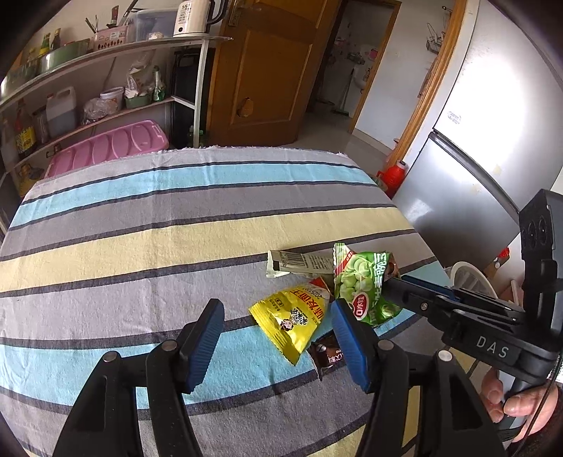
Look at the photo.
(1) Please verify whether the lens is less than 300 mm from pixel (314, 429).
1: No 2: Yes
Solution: 2
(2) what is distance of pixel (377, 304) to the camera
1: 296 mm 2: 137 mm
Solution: 2
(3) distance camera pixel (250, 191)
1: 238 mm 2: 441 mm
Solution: 1
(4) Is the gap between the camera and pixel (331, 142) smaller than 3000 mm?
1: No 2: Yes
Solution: 2
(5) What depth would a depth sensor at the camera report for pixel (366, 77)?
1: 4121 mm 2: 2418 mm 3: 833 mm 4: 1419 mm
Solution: 2
